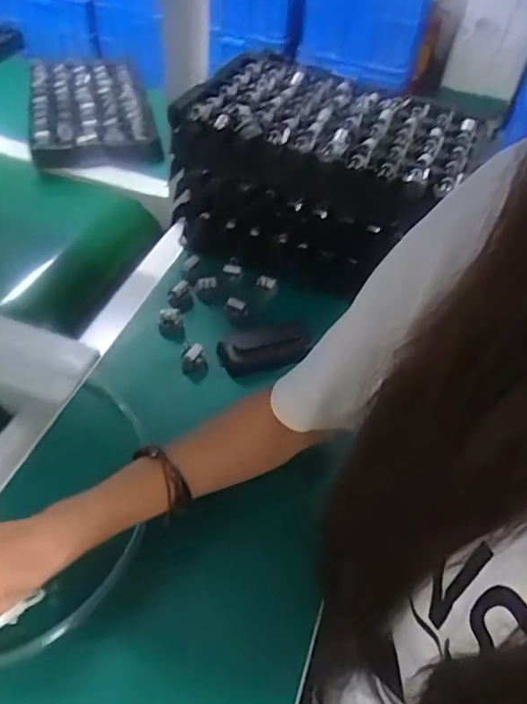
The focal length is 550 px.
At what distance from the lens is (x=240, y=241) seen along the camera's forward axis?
2.302 feet

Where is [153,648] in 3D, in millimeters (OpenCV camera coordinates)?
(-82, 222, 412)

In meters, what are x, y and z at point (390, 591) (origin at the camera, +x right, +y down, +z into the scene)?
(0.071, 0.134, 0.308)

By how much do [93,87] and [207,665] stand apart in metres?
0.979

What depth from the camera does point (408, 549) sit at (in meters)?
0.291

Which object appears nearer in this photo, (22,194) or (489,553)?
(489,553)

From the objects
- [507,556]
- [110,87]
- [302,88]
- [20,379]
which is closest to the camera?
[507,556]

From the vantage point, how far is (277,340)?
2.032 feet

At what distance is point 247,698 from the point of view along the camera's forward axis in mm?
401

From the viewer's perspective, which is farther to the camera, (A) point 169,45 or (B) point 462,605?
(A) point 169,45

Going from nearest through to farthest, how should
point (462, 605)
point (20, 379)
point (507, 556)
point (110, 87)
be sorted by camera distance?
point (507, 556), point (462, 605), point (20, 379), point (110, 87)

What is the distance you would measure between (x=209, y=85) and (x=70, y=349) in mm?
354

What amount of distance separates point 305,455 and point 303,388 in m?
0.094

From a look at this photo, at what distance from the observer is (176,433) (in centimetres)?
55.9

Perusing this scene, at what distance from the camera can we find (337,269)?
676 mm

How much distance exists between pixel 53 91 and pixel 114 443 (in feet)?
2.419

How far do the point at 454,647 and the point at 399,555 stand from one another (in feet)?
0.163

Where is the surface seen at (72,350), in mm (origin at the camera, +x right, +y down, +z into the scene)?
(-207, -2, 597)

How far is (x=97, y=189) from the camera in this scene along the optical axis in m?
0.822

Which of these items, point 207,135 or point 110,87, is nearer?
point 207,135

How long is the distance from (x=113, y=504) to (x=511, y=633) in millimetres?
273

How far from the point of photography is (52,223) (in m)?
0.840

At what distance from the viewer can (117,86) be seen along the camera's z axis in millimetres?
1040
